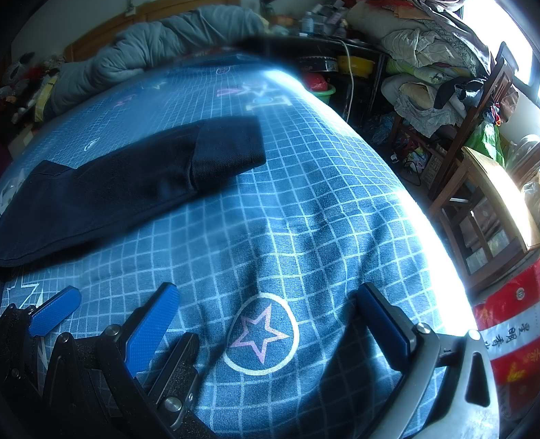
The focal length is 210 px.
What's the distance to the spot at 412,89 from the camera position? About 0.739 m
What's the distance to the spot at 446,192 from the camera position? About 0.530 m
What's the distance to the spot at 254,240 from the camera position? About 0.123 m
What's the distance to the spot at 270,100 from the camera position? About 0.274 m
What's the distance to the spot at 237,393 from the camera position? About 0.073 m
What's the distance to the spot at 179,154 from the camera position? About 0.158 m
